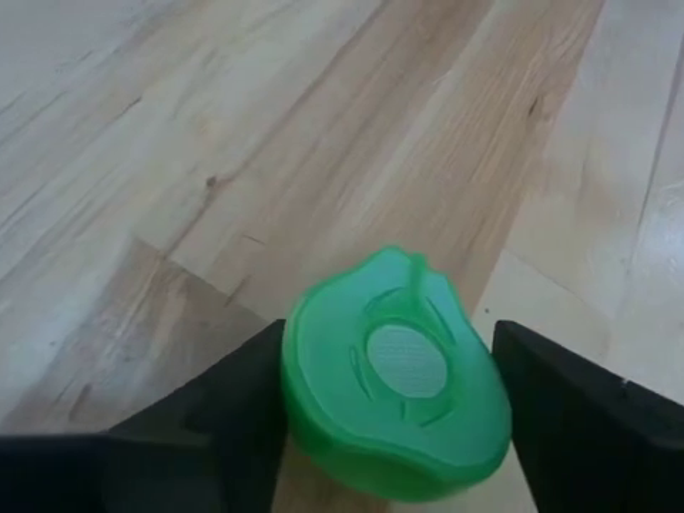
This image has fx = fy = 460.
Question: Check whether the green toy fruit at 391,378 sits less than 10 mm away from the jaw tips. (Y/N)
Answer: N

